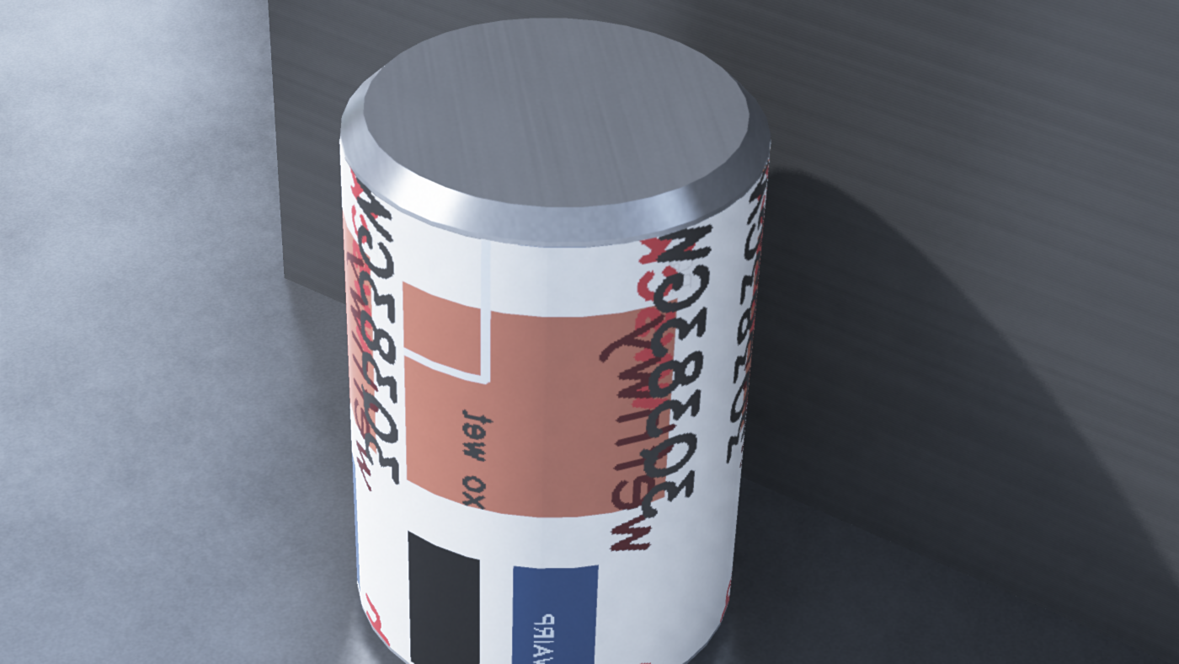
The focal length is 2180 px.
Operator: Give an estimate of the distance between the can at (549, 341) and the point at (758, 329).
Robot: That's roughly 0.098 metres.
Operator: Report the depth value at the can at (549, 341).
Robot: I'd say 0.356 metres.
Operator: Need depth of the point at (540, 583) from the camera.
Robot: Roughly 0.386 metres.
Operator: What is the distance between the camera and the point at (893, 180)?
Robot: About 0.408 metres.
